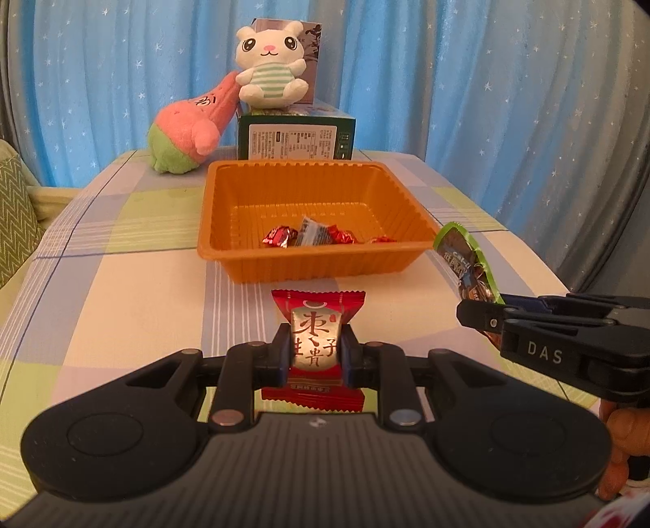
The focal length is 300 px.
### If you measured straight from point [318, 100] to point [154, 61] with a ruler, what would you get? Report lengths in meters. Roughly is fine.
0.52 meters

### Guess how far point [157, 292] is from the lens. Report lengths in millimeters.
299 millimeters

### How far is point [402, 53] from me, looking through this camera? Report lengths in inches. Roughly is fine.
26 inches

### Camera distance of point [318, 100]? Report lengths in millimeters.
637 millimeters

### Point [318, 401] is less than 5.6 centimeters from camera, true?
no

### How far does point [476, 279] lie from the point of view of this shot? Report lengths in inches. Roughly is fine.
8 inches

